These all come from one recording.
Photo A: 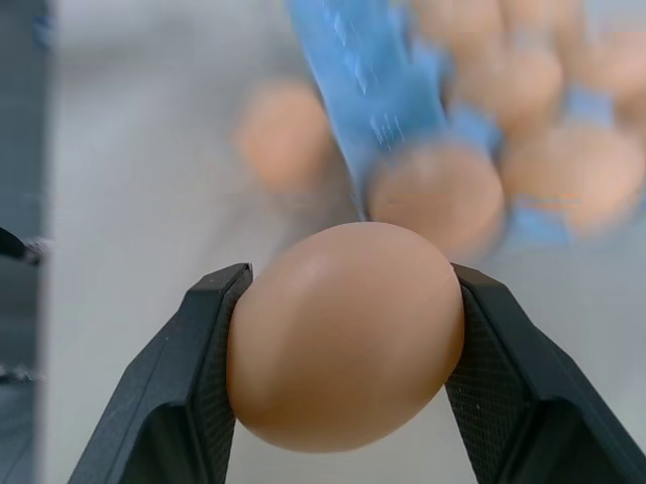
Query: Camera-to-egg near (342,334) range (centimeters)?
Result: 6.9 cm
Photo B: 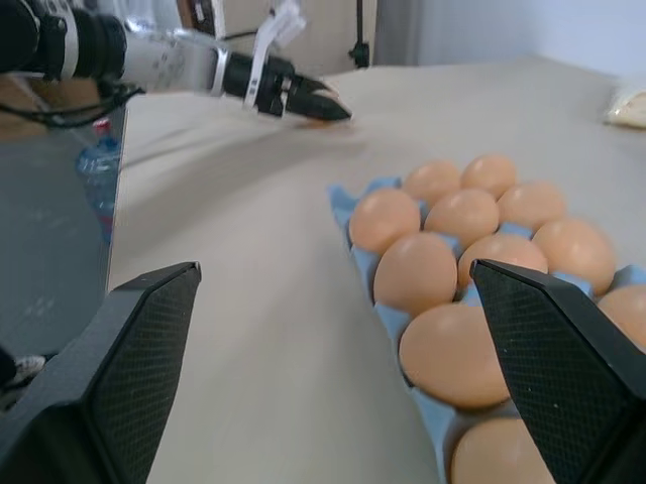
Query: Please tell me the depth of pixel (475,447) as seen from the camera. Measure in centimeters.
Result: 13.8 cm
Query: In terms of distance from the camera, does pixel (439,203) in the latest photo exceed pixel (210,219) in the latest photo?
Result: No
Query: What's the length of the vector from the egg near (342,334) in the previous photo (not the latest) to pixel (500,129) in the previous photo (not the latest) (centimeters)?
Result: 11.9 cm
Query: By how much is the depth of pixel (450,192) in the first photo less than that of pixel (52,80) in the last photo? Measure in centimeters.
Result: 20.6 cm
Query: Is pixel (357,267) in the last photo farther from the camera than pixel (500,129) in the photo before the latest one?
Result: Yes
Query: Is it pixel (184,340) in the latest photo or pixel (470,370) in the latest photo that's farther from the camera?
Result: Pixel (470,370) in the latest photo
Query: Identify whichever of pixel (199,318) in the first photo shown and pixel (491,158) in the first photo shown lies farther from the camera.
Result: Pixel (491,158) in the first photo shown
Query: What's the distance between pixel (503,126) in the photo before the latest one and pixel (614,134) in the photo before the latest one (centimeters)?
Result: 3.5 cm
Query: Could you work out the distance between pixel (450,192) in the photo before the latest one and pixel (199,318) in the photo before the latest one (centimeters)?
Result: 8.4 cm
